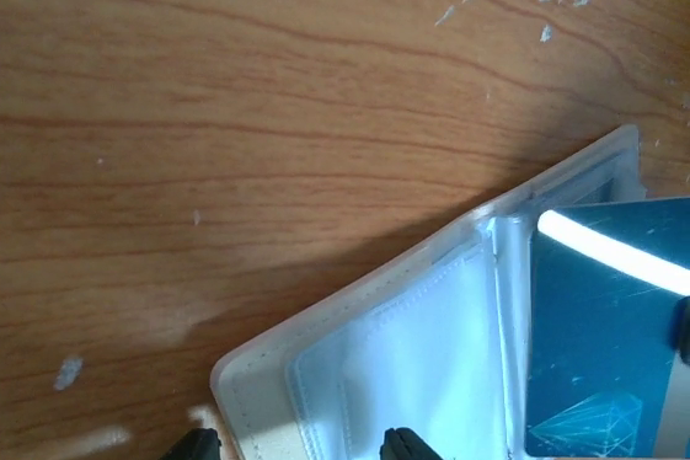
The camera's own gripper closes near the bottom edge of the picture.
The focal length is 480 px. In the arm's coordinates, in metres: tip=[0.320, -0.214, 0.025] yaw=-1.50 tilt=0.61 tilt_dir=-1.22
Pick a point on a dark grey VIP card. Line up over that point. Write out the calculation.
Dark grey VIP card: at (609, 375)
Where the gripper would land: (277, 437)
Offset right in the image ≈ 0.094 m
Offset up in the image ≈ -0.003 m
Image right, in the arm's axes = (cos(yaw), sin(yaw)) = (cos(-1.50), sin(-1.50)) = (0.071, -0.997)
Image up, in the arm's axes = (-sin(yaw), cos(yaw)) = (0.997, 0.071)
Move = offset right × image right + offset up × image up = 0.094 × (0.071, -0.997) + (-0.003) × (0.997, 0.071) = (0.004, -0.094) m
Target = tip + move = (0.320, -0.214) + (0.004, -0.094) = (0.324, -0.308) m
Distance to move = √(0.004² + (-0.094)²) = 0.094 m
Lined up before the move (within 0.02 m)? 0.094 ≥ 0.02, so no
